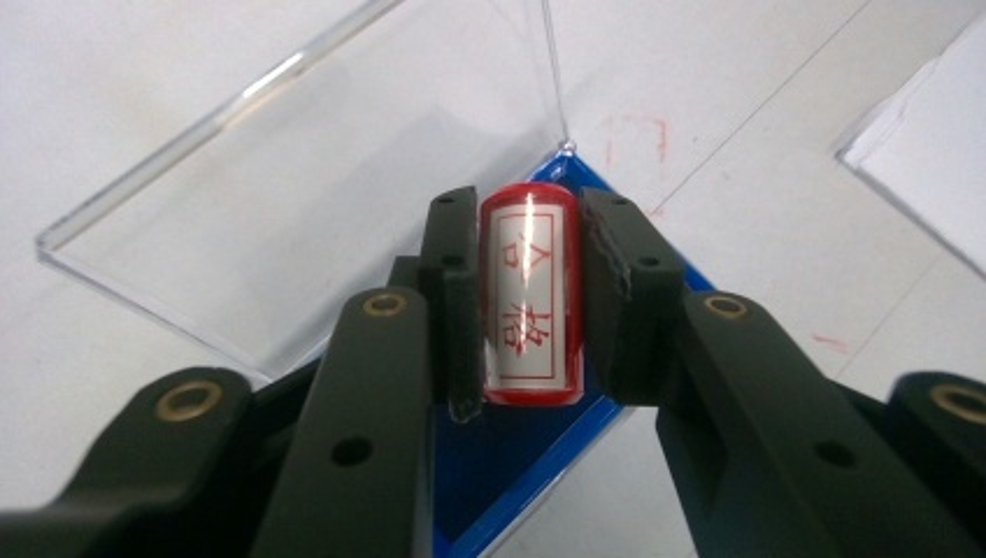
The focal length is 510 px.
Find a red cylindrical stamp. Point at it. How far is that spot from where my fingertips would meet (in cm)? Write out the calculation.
Where the fingertips would meet: at (515, 257), depth ≈ 10.8 cm
Red cylindrical stamp: at (529, 215), depth ≈ 10.6 cm
Forward = object depth − fingertip depth = 10.6 − 10.8 = -0.2 cm
Right of the fingertips ≈ 0.3 cm
Down from the fingertips ≈ -0.9 cm
Distance = √(forward² + right² + down²) = √((-0.2)² + 0.3² + (-0.9)²) = 1.0 cm
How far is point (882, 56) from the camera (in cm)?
22.1
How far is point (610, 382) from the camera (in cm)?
9.1
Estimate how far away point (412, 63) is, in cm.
21.7
